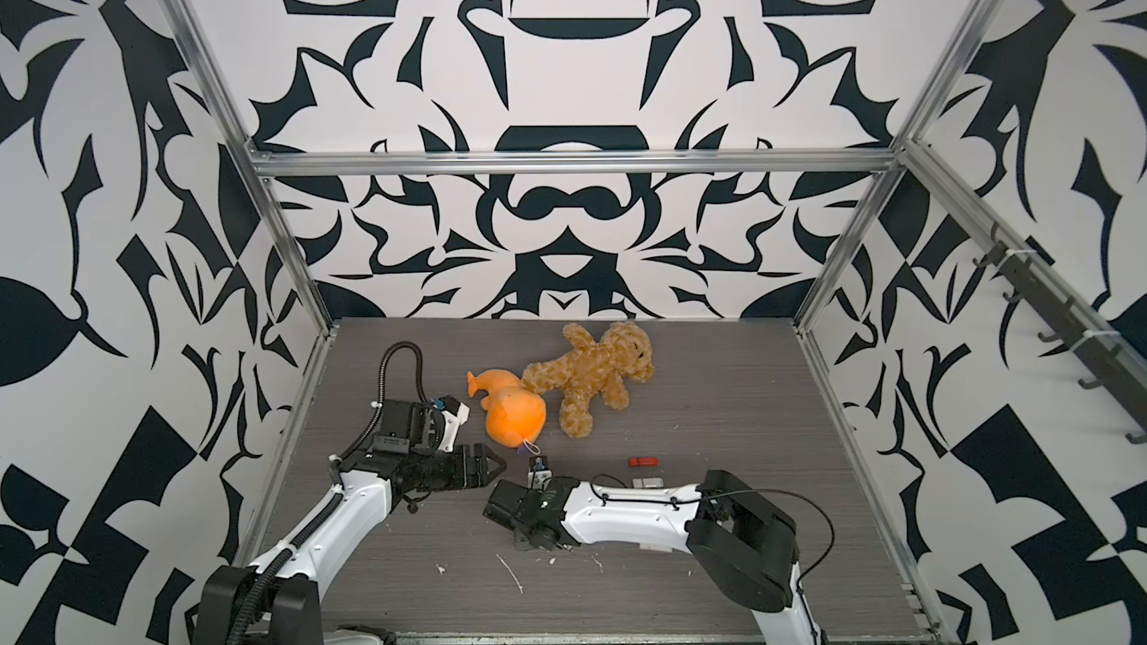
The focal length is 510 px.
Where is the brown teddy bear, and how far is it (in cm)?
(604, 364), 106.1 cm
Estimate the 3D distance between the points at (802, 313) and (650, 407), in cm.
48.3
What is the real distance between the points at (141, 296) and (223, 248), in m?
0.22
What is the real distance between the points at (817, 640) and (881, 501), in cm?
48.3
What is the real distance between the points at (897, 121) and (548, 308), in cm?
75.5
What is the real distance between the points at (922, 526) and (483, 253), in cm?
99.9
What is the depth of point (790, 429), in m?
1.04
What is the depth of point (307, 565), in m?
0.46
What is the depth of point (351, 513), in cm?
53.8
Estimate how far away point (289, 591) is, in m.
0.43
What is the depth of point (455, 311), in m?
1.25
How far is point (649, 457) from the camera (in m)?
0.99
